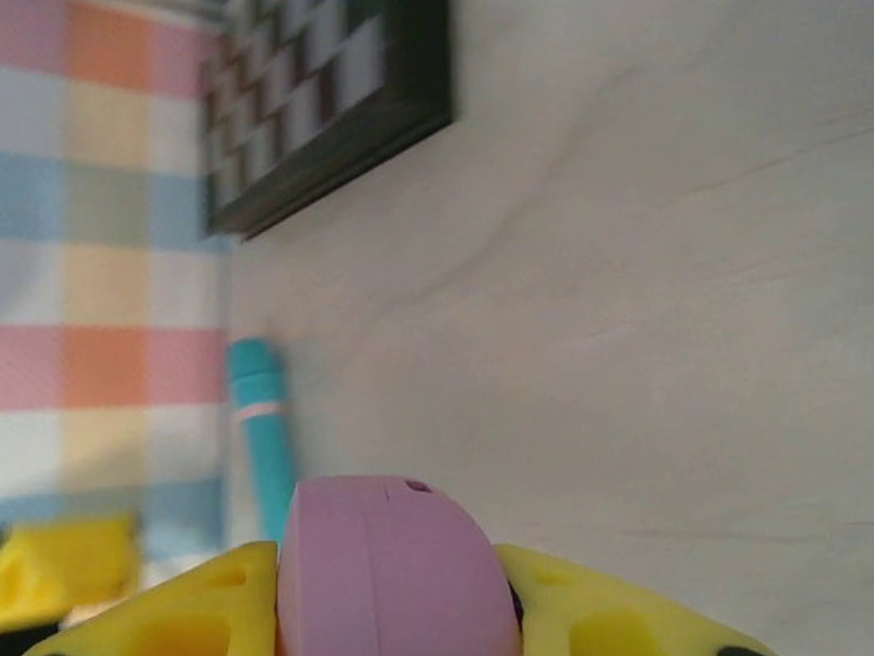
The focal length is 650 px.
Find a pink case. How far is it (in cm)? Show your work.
Location: (388, 599)
Edges: (278, 603), (513, 603)
Span in pixels = 513 - 278 = 235 px
Actual span ~ 2.7 cm
Distance = focal length * actual span / span in pixels = 650 * 2.7 / 235 = 7.5 cm
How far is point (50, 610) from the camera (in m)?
0.16
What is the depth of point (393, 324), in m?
0.41
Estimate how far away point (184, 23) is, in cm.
74.5
